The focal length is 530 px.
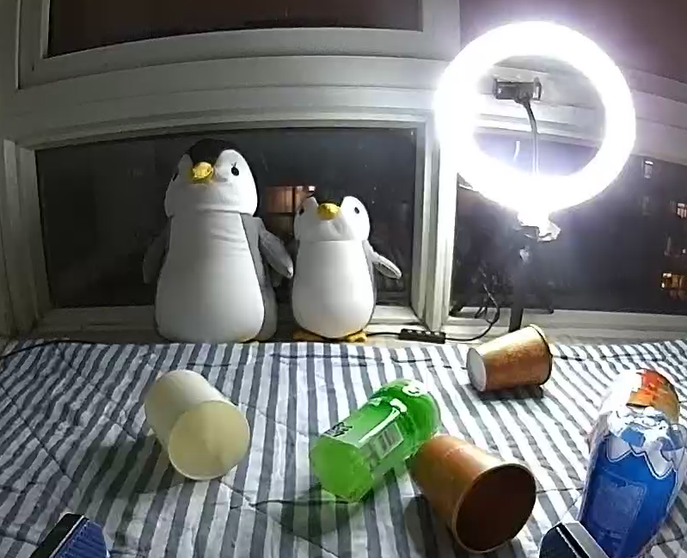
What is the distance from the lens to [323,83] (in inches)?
29.42

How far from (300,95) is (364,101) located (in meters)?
0.10

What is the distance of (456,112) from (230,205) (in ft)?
1.09

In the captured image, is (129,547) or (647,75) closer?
(129,547)

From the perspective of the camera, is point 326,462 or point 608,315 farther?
point 608,315

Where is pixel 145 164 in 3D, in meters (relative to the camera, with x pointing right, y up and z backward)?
(-0.326, 0.200, -0.831)

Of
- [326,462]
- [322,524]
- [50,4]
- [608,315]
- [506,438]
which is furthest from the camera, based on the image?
[608,315]

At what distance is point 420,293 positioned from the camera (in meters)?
0.87

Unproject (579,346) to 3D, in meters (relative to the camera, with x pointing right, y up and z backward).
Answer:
(0.355, -0.091, -0.737)

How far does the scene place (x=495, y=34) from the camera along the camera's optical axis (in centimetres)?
60.2

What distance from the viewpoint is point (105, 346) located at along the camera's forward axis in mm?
696

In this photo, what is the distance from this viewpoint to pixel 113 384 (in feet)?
1.97

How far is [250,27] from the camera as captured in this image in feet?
2.46

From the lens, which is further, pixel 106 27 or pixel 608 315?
pixel 608 315

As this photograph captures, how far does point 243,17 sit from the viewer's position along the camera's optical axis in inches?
29.36

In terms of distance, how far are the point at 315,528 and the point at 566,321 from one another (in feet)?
2.17

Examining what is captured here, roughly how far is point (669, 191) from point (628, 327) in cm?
27.2

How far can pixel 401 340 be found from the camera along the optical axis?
0.81 m

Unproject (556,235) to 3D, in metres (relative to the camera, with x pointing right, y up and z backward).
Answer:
(0.340, 0.078, -0.800)

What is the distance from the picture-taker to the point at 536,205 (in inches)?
28.72

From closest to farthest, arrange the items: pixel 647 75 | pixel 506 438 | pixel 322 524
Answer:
pixel 322 524 < pixel 506 438 < pixel 647 75

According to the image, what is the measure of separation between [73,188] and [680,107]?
1.06 metres

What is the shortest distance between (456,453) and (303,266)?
1.444 ft
